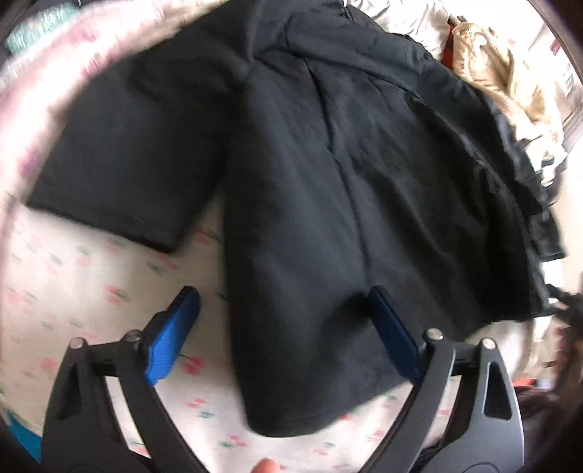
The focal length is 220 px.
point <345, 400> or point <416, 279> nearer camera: point <345, 400>
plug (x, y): not in frame
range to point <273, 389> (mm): 72
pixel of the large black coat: <328, 174>
